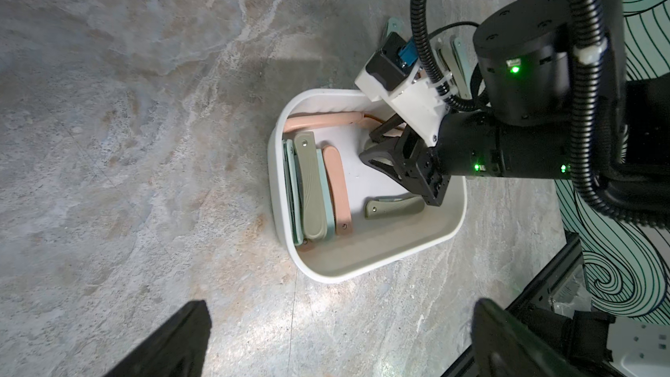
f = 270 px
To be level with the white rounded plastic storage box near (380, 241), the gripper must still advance 17.3 cm.
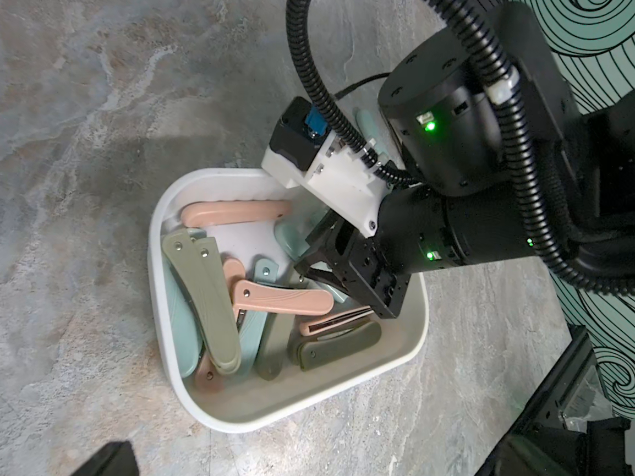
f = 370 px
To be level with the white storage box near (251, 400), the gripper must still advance 13.4 cm.
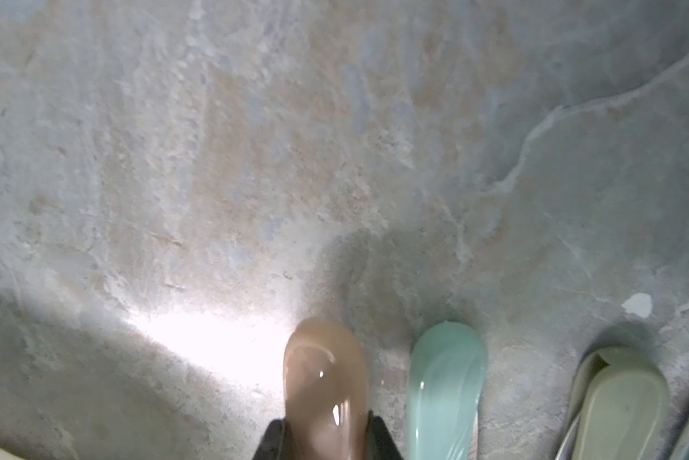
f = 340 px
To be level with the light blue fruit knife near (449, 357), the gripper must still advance 1.8 cm.
